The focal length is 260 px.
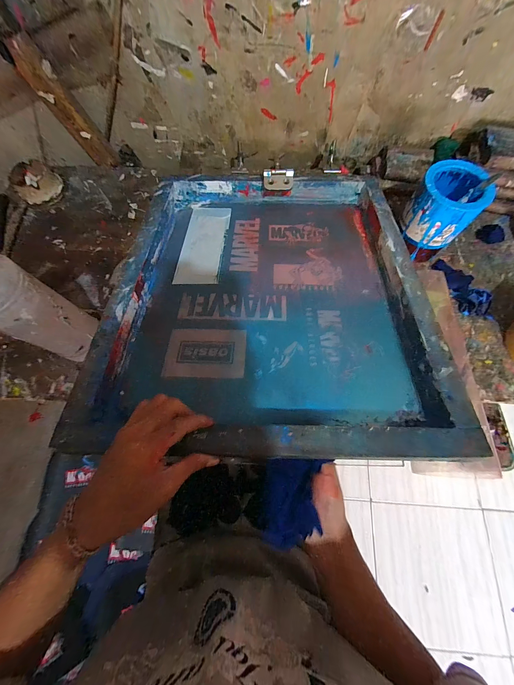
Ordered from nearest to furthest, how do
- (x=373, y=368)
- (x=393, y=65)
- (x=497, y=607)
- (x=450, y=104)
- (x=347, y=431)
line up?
(x=347, y=431)
(x=373, y=368)
(x=393, y=65)
(x=450, y=104)
(x=497, y=607)

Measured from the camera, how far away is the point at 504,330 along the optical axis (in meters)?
0.49

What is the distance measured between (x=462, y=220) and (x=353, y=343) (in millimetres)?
293

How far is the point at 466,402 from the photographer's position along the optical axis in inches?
11.57

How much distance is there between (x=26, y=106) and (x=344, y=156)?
73.5 centimetres

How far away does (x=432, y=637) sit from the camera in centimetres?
83.5

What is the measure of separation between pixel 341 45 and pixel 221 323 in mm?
531

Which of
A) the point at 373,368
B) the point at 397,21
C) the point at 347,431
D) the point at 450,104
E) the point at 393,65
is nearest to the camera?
the point at 347,431

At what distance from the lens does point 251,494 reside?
44.5 cm

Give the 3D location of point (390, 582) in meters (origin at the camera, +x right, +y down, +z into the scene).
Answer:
(0.442, 0.792, 0.861)

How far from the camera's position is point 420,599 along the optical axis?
0.87m

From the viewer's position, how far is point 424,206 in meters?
0.44

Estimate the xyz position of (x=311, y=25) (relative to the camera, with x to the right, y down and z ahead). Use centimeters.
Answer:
(9.1, -52.7, 43.2)

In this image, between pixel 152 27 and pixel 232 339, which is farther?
pixel 152 27

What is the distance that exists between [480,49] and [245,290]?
58.2cm

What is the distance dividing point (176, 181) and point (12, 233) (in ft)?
1.24

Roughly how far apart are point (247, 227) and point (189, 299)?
0.698 feet

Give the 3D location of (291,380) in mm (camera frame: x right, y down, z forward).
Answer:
(47, 51, 350)

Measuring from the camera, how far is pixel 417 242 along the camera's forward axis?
49.2cm

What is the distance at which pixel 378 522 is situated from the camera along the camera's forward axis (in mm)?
923

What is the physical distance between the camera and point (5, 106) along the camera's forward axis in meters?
0.57

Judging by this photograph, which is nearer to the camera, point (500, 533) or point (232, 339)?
point (232, 339)

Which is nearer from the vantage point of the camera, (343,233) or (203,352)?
(203,352)
